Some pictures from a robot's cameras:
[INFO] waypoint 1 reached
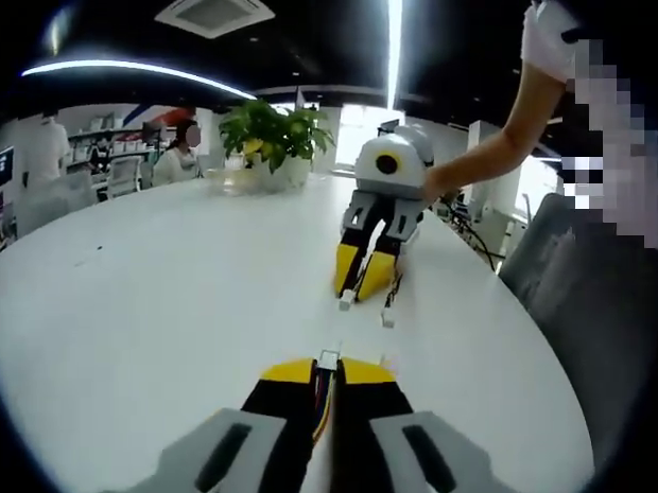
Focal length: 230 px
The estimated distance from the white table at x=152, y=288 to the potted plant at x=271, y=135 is 559 millimeters.
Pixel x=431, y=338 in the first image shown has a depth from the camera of 150 millimeters.
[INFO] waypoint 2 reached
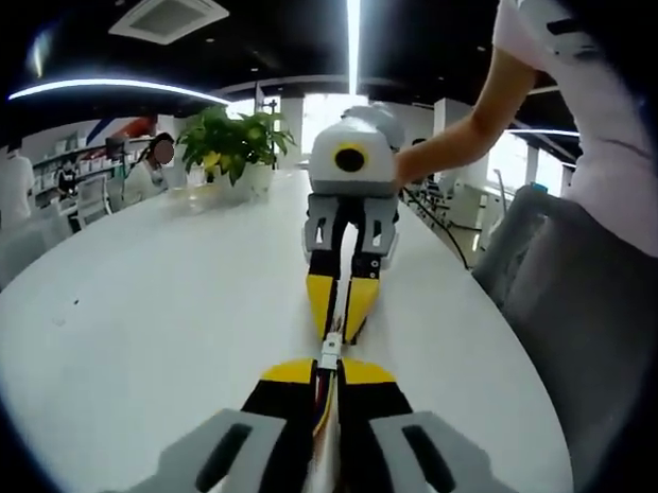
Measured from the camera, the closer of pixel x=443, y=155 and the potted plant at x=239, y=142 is pixel x=443, y=155.
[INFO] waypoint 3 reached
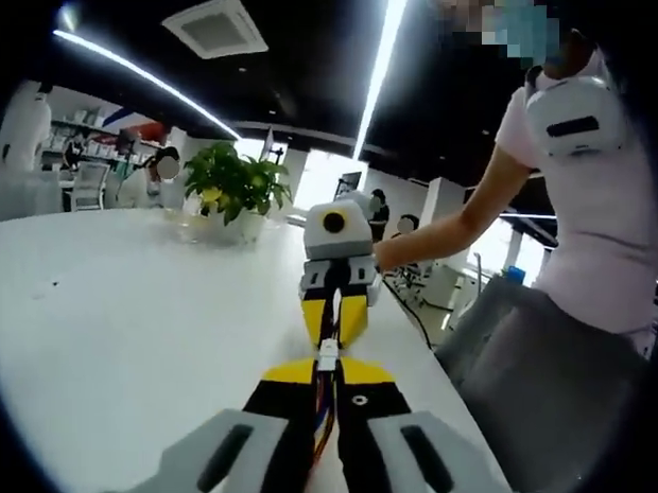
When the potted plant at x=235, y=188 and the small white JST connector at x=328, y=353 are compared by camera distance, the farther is the potted plant.
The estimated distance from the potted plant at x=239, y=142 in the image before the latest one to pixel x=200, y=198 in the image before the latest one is 202 millimeters.
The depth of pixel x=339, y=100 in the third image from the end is 4510 millimeters.
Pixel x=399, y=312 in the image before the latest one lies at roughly 223 millimeters from the camera.
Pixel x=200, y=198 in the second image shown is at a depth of 581 millimeters.
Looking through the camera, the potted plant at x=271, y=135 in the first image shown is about 583 millimeters away.
